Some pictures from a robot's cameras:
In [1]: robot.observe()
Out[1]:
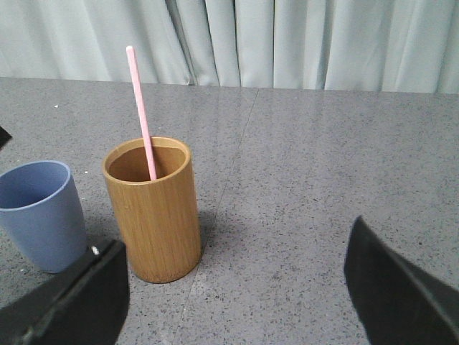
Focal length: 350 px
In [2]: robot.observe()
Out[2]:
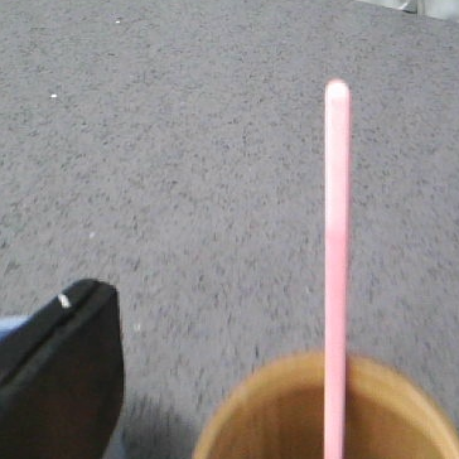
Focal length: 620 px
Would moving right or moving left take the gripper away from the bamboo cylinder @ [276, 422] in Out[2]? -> Right
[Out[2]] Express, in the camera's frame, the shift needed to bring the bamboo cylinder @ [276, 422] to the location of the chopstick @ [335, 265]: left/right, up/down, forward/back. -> Right by 19 mm, up by 57 mm and back by 18 mm
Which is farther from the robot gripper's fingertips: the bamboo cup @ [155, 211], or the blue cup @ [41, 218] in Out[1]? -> The blue cup
